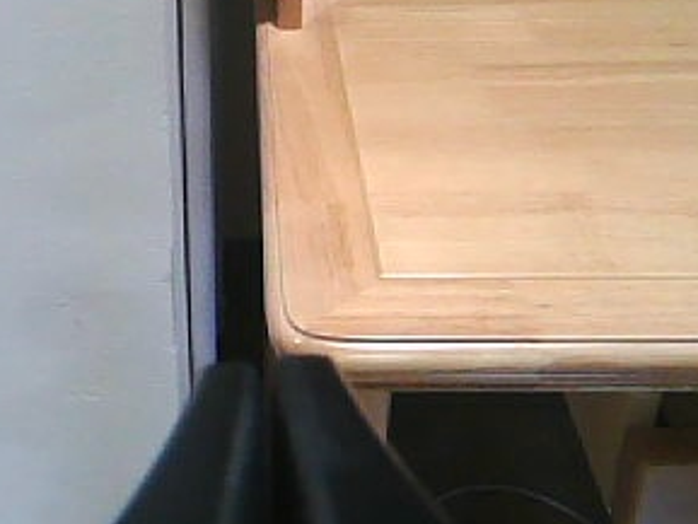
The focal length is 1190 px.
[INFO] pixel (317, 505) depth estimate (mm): 91
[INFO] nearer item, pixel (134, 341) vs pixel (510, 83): pixel (510, 83)
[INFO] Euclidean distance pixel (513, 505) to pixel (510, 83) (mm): 639
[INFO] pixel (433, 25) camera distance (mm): 721
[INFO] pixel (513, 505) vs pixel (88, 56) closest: pixel (88, 56)
